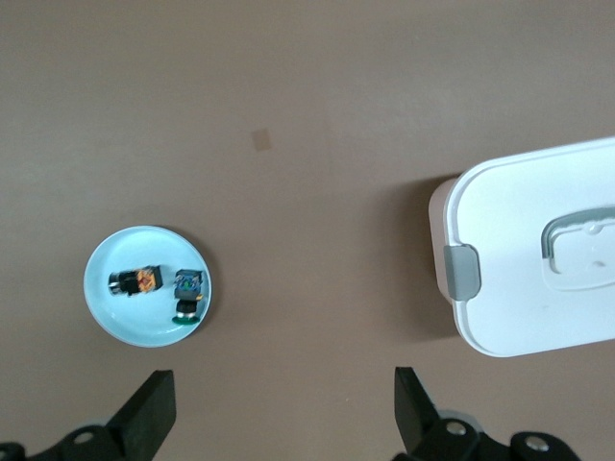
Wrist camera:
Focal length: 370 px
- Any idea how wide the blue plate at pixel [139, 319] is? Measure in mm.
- Just about 186 mm.
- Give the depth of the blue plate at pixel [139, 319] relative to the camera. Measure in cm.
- The depth is 58 cm.
